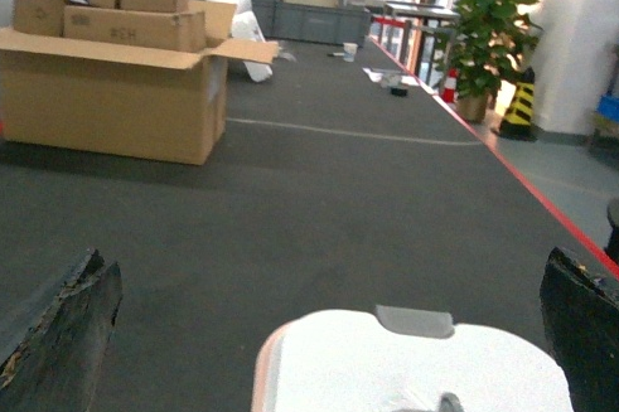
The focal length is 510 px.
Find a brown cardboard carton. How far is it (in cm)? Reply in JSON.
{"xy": [38, 10], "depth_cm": 108.4}
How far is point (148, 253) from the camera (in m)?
0.78
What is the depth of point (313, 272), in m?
0.78
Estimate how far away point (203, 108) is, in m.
1.08
